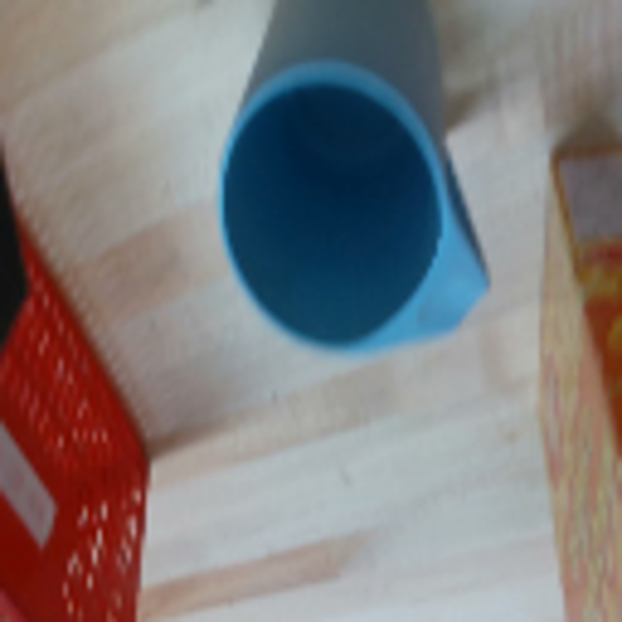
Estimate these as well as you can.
1. How far does the camera sit from the orange box located at (590, 342)? (Unit: centimeters)
Around 21.6 cm.
2. Which is nearer to the camera, would you say: the blue cup located at (342, 206) or the spot at pixel (468, 381)?
The blue cup located at (342, 206).
3. Is it the spot at pixel (235, 595) or the spot at pixel (289, 191) that's closer to the camera?
The spot at pixel (289, 191).
4. Let me know the depth of the red basket located at (60, 498). (Unit: centimeters)
Around 32.6 cm.
